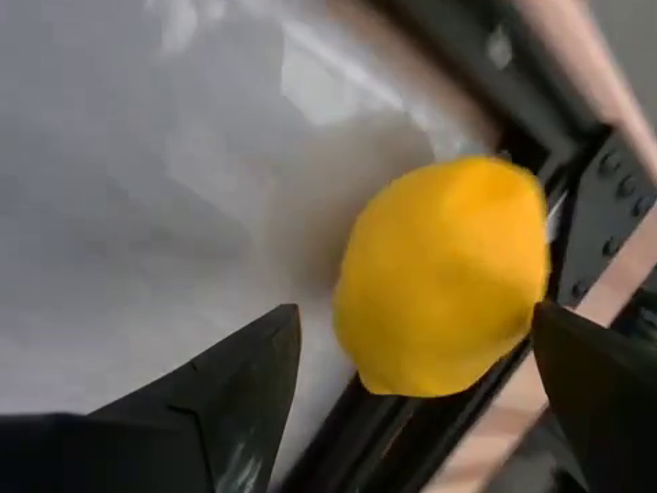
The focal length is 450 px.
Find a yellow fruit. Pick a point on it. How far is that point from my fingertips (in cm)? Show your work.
Where the fingertips would meet: at (417, 325), depth: about 10.9 cm
Yellow fruit: at (441, 288), depth: about 10.1 cm
Ahead = object depth - fingertip depth = 10.1 - 10.9 = -0.8 cm
Right of the fingertips: about 0.5 cm
Down from the fingertips: about -1.0 cm
Total distance = sqrt(ahead^2 + right^2 + down^2) = sqrt((-0.8)^2 + 0.5^2 + (-1.0)^2) = 1.4 cm
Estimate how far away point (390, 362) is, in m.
0.106
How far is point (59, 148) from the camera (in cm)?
8.8
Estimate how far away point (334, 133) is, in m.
0.119
